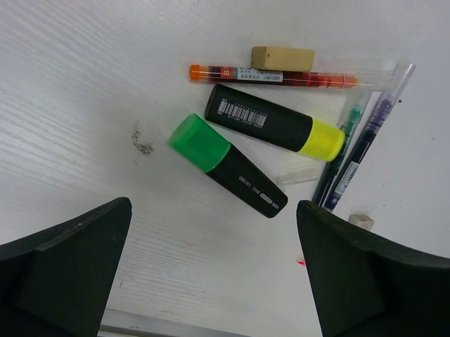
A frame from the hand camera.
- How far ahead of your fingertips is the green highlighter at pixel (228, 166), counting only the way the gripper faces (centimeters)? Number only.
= 3.8
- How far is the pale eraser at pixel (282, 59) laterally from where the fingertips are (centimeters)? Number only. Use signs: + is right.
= +4.0
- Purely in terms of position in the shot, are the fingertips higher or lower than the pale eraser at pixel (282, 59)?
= lower
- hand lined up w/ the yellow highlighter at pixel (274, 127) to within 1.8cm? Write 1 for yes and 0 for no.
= 0
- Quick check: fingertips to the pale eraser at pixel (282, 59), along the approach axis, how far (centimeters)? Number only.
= 7.1
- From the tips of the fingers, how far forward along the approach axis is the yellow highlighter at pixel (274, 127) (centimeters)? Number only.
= 5.9
